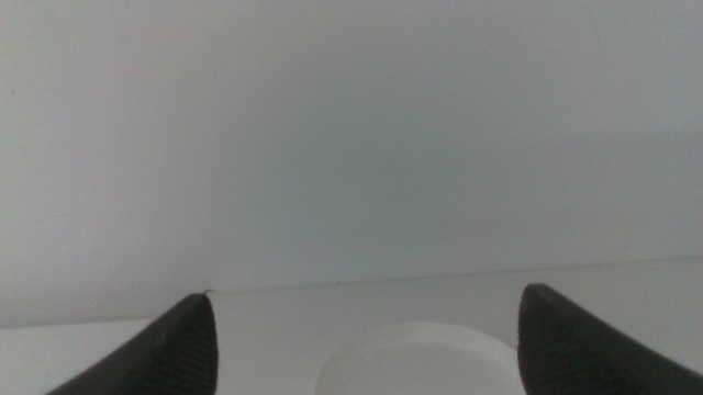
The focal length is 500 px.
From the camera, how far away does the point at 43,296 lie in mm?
664

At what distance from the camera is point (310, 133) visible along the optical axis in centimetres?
60.6

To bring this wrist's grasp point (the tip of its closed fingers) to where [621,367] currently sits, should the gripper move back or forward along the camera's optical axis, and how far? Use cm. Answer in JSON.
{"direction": "back", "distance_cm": 3.9}

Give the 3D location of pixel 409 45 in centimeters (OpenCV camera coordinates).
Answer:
(6.1, -18.0, 57.7)

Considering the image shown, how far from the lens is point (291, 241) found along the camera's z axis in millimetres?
652

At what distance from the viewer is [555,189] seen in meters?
0.64

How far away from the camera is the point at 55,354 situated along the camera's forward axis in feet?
1.80

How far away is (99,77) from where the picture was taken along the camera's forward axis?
57.6 centimetres

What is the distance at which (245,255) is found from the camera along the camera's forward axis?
2.151 ft

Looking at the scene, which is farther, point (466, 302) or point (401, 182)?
point (401, 182)

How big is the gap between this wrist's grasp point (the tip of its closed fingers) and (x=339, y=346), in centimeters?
38.3

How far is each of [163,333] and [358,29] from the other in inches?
20.66

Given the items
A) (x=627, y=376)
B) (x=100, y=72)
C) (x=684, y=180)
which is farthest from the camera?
(x=684, y=180)

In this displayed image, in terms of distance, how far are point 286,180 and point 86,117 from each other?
24.4 cm

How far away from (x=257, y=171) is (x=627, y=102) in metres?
0.46

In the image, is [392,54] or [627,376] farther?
[392,54]

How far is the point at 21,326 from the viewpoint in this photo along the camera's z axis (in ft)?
2.22

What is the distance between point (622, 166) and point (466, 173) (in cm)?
19.7

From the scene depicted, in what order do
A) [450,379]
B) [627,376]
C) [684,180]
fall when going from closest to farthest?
[627,376] < [450,379] < [684,180]

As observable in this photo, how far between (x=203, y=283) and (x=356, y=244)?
0.694 feet

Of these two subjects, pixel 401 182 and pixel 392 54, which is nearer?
pixel 392 54

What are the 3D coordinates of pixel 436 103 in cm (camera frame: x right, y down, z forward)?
(9.6, -11.7, 60.0)

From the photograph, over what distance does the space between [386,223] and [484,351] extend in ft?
0.73

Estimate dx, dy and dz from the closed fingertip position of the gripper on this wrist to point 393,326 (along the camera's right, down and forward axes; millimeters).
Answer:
(34, 103, 396)

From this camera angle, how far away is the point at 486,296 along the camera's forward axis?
0.59 meters

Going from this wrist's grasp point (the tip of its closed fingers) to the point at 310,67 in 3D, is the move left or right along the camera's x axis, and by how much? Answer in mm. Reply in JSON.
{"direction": "left", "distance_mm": 58}

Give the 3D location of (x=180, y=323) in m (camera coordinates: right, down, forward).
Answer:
(-0.035, 0.025, 0.099)
